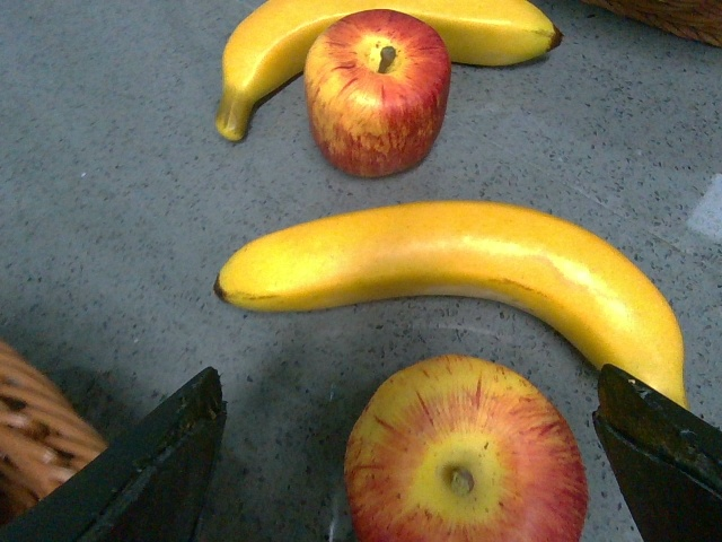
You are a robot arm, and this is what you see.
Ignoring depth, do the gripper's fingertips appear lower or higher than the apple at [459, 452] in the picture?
higher

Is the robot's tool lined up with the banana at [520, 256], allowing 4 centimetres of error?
no

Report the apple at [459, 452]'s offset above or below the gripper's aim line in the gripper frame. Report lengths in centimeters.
down 3.0 centimetres

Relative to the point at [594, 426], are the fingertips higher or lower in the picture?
higher

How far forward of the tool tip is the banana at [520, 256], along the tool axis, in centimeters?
7.5 centimetres

